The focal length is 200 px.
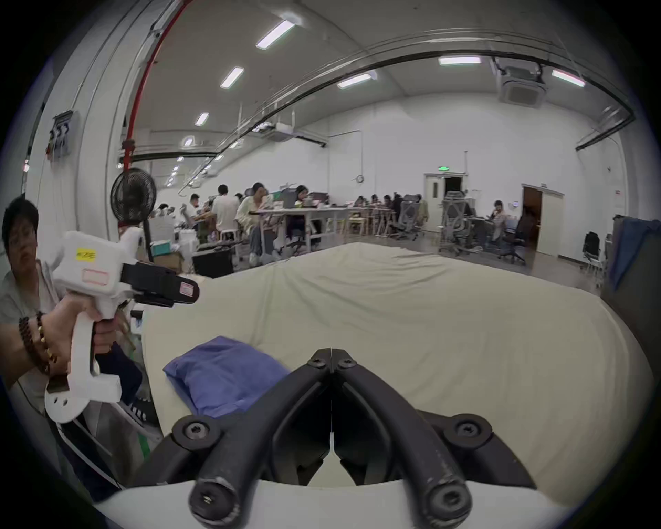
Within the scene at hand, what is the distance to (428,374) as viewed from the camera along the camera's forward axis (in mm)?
309

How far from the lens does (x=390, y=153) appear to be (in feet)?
21.32

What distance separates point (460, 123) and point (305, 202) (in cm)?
641.8

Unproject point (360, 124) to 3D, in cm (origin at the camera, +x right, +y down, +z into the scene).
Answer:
(128.1, -596.3, 688.0)

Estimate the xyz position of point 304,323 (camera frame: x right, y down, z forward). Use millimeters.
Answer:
(-67, 154, 493)

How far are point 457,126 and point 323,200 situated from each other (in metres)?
6.04

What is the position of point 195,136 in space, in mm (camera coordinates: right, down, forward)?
(-6611, -6264, 6667)

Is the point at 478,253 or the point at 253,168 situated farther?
the point at 253,168

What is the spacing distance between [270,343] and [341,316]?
0.21m

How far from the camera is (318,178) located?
29.768 ft

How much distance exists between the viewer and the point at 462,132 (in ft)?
14.96

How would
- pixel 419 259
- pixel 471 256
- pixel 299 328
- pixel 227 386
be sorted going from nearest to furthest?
pixel 227 386 → pixel 299 328 → pixel 419 259 → pixel 471 256

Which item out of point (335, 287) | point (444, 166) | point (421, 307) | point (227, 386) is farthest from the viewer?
point (444, 166)

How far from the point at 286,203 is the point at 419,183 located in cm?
573.3

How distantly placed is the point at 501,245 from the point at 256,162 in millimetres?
11113

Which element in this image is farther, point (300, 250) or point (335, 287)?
point (300, 250)

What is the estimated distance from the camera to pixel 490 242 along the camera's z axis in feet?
11.75

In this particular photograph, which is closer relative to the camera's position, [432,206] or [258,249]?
[258,249]

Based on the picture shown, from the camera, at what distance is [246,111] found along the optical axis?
6.04 meters

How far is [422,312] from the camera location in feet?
1.73

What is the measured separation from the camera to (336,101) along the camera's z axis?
6.17 m

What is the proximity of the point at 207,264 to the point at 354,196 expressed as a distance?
7404 mm

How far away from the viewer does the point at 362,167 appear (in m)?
7.44
